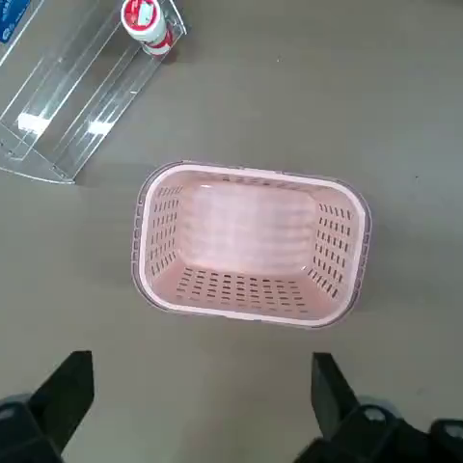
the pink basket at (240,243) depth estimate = 65.2 centimetres
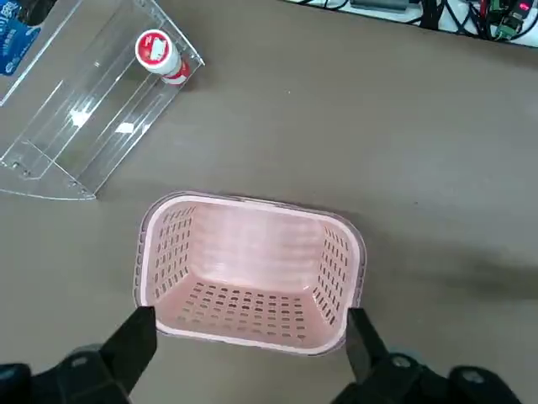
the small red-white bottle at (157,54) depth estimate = 45.2 centimetres
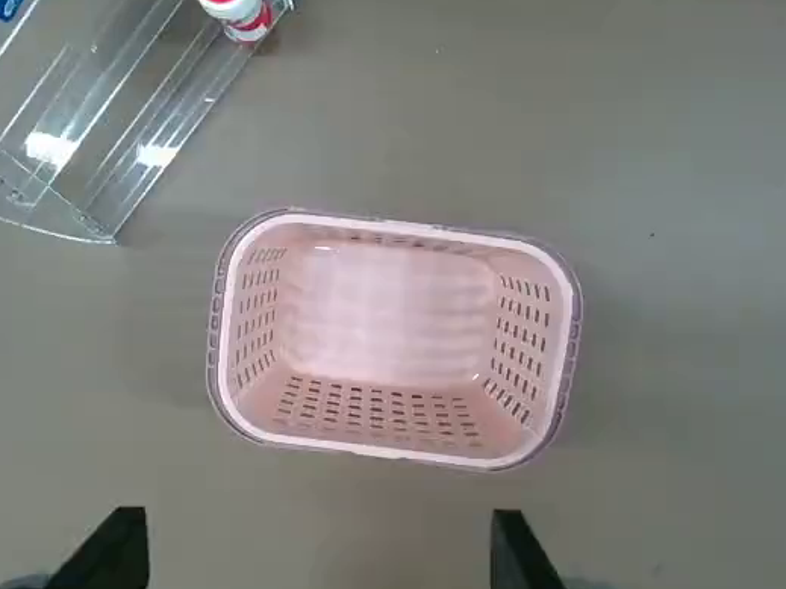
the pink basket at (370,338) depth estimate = 65.3 centimetres
